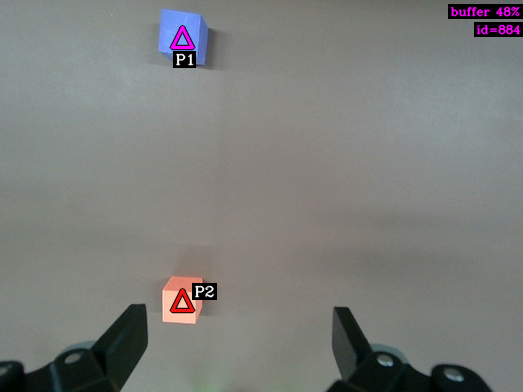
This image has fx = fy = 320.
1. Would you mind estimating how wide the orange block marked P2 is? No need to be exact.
about 3 inches
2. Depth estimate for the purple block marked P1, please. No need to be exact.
about 19 inches
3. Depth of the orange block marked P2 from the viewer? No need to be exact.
about 22 inches
